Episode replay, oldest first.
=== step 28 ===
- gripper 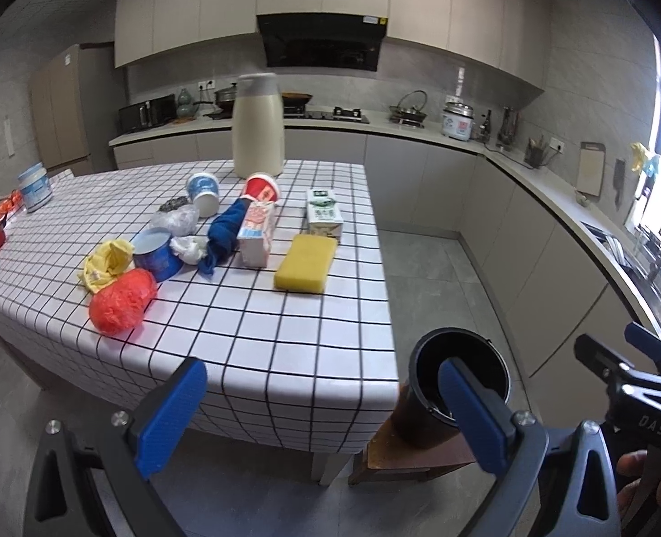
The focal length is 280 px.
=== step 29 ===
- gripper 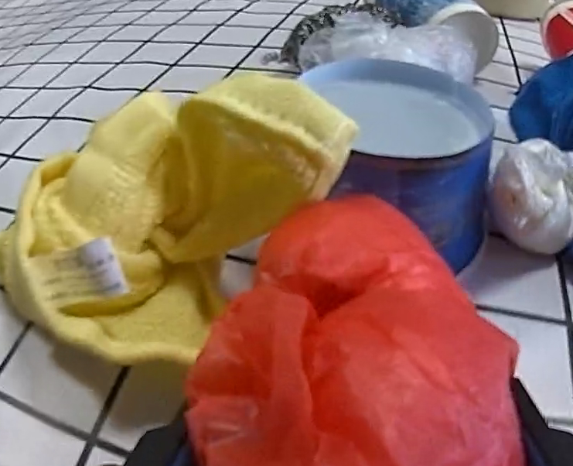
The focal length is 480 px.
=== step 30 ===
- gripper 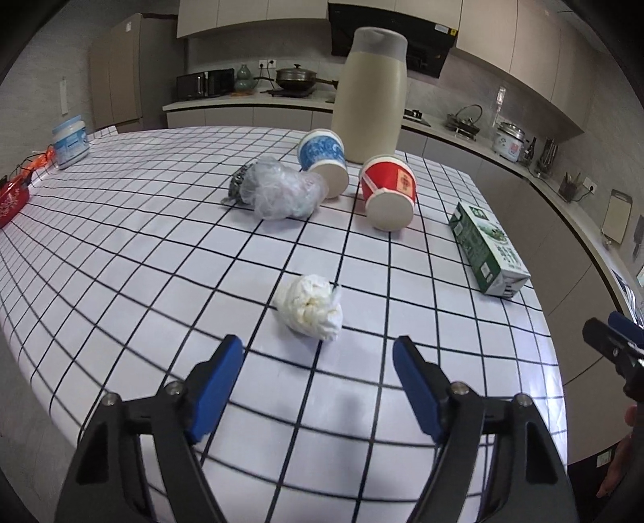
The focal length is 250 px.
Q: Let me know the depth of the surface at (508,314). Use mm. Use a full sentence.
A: The surface at (508,314) appears at a camera distance of 196 mm.
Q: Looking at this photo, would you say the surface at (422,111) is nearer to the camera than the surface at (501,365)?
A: no
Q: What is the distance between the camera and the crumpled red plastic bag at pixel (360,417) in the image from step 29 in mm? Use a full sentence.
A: Seen from the camera, the crumpled red plastic bag at pixel (360,417) in the image from step 29 lies at a depth of 71 mm.
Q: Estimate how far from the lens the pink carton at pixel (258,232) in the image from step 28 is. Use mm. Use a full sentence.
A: The pink carton at pixel (258,232) in the image from step 28 has a depth from the camera of 362 mm.
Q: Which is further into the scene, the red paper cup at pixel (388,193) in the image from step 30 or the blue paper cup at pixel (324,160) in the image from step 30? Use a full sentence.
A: Depth comparison of the red paper cup at pixel (388,193) in the image from step 30 and the blue paper cup at pixel (324,160) in the image from step 30: the farther is the blue paper cup.
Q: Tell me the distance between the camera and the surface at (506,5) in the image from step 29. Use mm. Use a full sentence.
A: Judging by eye, the surface at (506,5) in the image from step 29 is 381 mm from the camera.
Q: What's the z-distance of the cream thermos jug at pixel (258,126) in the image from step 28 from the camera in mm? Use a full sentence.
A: The distance from the camera to the cream thermos jug at pixel (258,126) in the image from step 28 is 552 mm.
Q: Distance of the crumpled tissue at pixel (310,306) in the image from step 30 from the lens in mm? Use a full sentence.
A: Measured from the camera, the crumpled tissue at pixel (310,306) in the image from step 30 is 150 mm away.
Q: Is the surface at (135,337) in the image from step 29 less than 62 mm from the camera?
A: no
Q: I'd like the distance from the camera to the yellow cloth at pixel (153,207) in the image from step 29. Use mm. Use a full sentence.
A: From where the picture was taken, the yellow cloth at pixel (153,207) in the image from step 29 is about 130 mm away.
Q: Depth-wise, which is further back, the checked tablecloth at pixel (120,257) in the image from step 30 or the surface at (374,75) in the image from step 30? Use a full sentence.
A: Ranking the checked tablecloth at pixel (120,257) in the image from step 30 and the surface at (374,75) in the image from step 30 by depth, the farther comes out as the surface at (374,75) in the image from step 30.
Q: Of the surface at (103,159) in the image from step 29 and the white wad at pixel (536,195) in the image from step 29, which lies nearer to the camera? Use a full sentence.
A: Looking at the surface at (103,159) in the image from step 29 and the white wad at pixel (536,195) in the image from step 29, the camera sits closer to the surface at (103,159) in the image from step 29.
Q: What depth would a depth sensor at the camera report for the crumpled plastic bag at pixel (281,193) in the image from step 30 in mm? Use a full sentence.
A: From where the picture was taken, the crumpled plastic bag at pixel (281,193) in the image from step 30 is about 216 mm away.
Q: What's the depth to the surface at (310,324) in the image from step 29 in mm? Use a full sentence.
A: The camera sees the surface at (310,324) in the image from step 29 at a depth of 88 mm.
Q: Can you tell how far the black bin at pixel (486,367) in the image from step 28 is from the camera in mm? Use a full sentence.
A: The distance between the lens and the black bin at pixel (486,367) in the image from step 28 is 545 mm.
